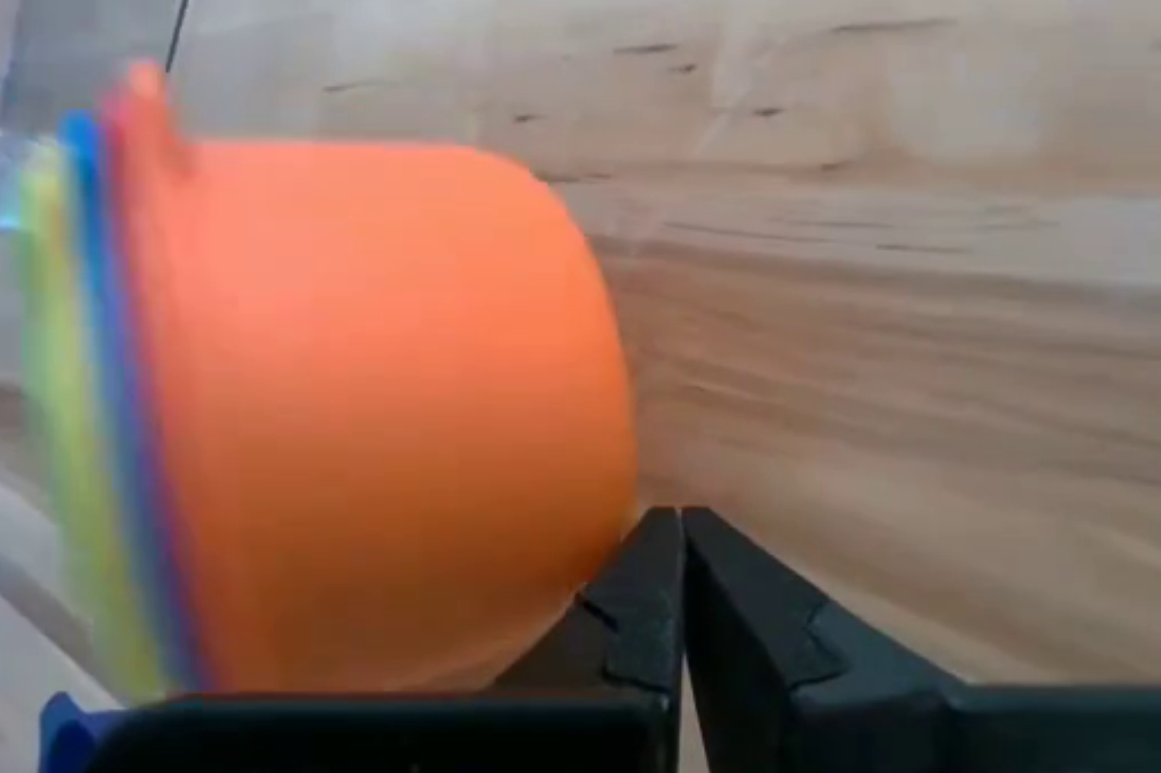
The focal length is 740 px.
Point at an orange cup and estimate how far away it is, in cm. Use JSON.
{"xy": [378, 328], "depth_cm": 9.0}
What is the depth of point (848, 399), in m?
0.117
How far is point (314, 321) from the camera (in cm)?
8.7
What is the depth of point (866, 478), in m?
0.115
